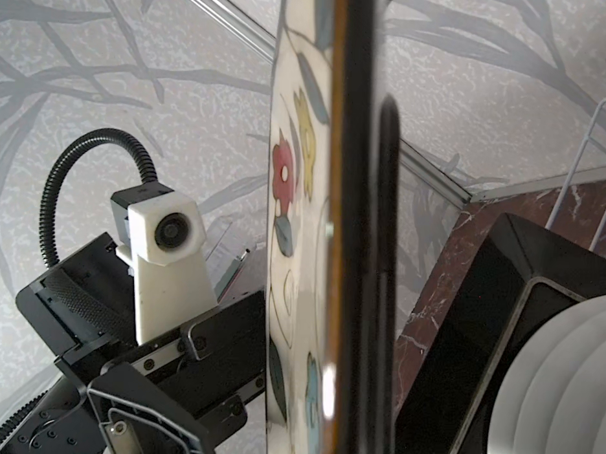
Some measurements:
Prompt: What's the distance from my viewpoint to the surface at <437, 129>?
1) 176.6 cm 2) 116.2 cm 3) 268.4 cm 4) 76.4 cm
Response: 4

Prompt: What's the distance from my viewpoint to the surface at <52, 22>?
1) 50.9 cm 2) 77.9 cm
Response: 2

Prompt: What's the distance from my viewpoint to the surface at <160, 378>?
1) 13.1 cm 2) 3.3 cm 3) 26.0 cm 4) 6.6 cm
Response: 3

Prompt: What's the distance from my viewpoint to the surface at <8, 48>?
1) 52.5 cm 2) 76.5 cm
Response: 2

